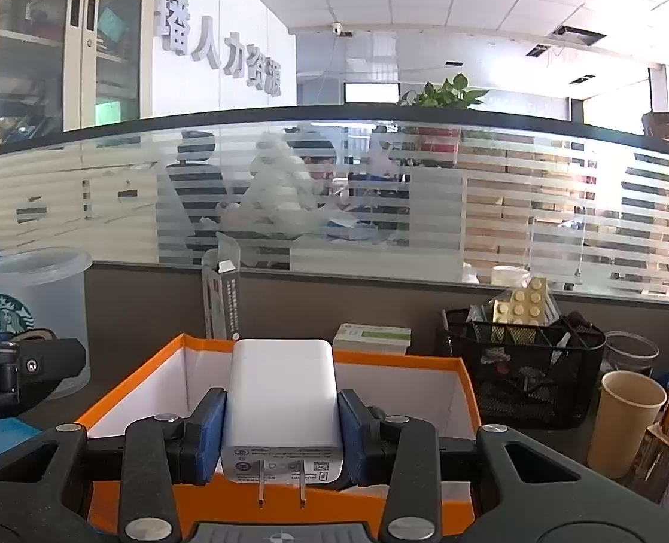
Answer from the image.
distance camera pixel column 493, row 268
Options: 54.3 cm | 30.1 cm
54.3 cm
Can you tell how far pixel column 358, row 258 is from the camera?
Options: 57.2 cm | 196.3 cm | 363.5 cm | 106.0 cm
57.2 cm
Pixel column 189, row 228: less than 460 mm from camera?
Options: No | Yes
No
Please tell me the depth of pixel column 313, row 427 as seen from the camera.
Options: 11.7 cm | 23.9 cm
11.7 cm
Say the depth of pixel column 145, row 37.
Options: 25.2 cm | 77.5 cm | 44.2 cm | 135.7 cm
135.7 cm
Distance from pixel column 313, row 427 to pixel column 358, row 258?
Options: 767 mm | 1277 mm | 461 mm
461 mm
